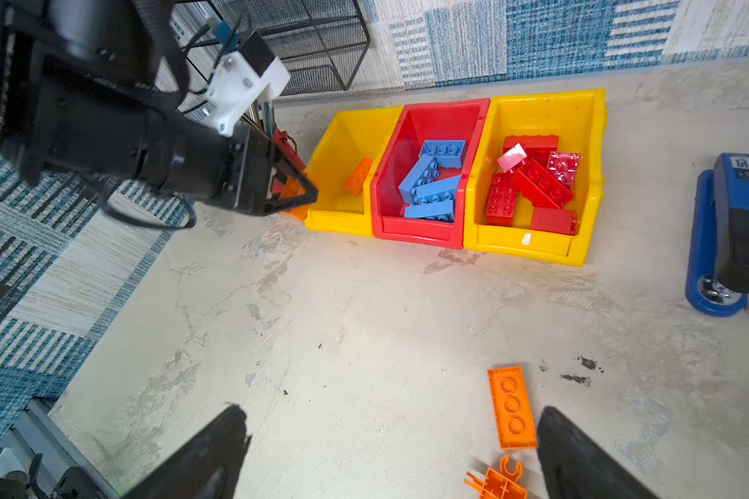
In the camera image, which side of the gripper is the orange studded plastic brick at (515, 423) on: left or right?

right

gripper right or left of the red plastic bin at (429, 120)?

left

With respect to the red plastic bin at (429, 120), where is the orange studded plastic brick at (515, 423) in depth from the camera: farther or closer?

closer

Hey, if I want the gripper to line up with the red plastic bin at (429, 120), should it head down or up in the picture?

up

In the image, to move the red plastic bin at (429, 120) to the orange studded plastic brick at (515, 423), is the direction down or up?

down

